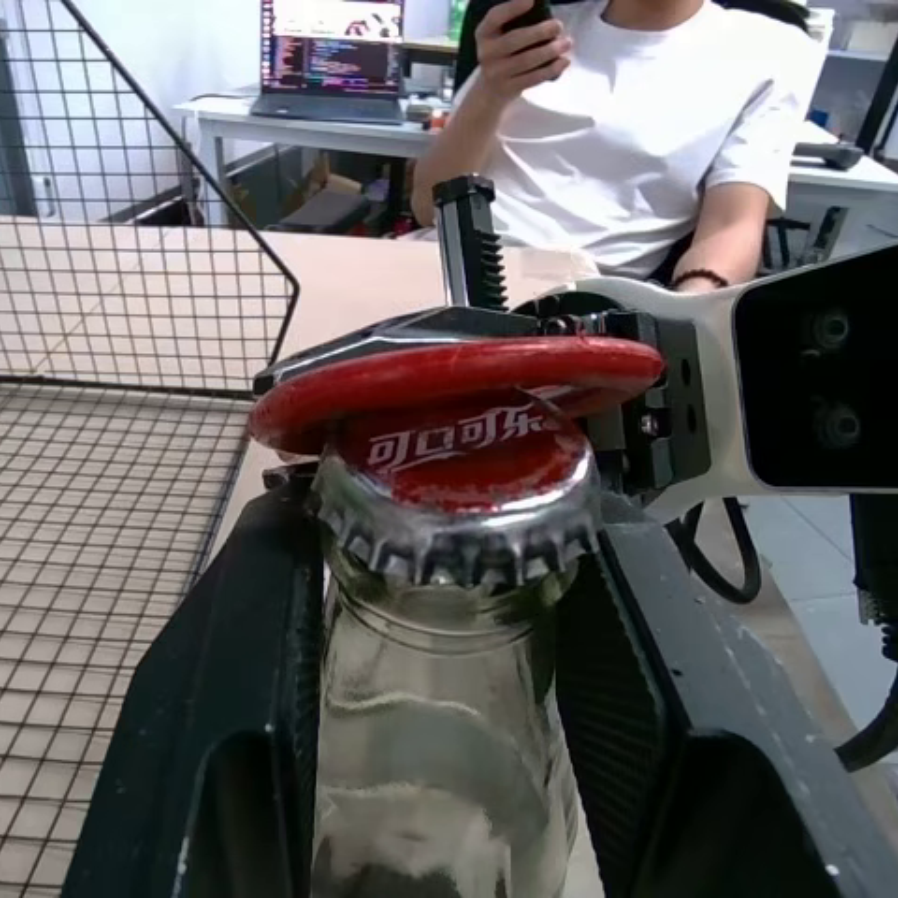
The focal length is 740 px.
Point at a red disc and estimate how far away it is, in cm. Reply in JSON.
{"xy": [595, 373], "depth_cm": 7.5}
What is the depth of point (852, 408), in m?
0.127
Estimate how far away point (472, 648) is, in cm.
7.4
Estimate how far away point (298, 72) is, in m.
1.540
